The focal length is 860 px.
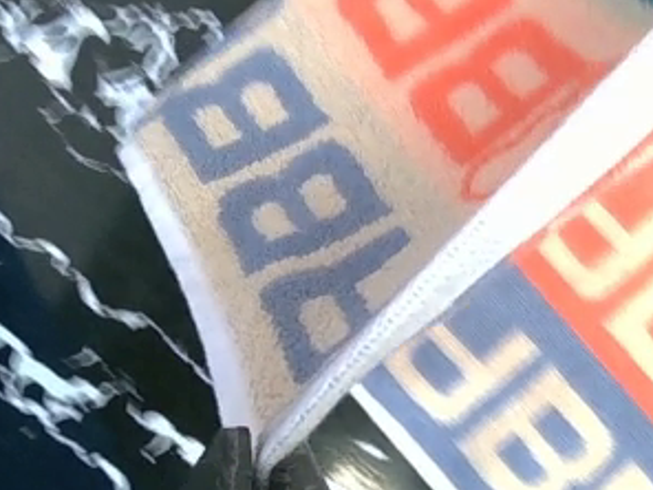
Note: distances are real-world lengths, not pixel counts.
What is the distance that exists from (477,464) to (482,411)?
0.058 ft

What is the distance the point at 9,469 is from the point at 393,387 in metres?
0.143

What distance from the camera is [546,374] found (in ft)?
0.909

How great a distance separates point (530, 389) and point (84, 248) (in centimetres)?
15.8

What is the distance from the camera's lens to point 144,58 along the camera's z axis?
0.966ft

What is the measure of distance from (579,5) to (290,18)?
7.3 centimetres

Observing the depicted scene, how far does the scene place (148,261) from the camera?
0.965 ft

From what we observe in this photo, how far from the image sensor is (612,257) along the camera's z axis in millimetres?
274

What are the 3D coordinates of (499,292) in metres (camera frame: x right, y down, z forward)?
(0.055, 0.016, 0.279)

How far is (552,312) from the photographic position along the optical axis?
0.277 meters

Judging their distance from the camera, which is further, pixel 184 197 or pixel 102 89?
pixel 102 89

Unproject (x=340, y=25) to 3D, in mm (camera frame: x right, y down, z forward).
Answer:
(3, -57, 234)

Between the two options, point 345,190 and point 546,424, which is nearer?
point 345,190

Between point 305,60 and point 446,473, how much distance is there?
5.51 inches

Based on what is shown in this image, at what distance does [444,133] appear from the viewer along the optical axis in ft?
0.711

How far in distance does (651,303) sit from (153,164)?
158mm

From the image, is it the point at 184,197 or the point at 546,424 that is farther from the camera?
the point at 546,424

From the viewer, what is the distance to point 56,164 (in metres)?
0.299

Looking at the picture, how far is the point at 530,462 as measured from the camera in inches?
10.92

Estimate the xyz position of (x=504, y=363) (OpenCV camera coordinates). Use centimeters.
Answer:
(5.7, 3.8, 27.9)

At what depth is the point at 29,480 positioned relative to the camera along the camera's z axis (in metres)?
0.299
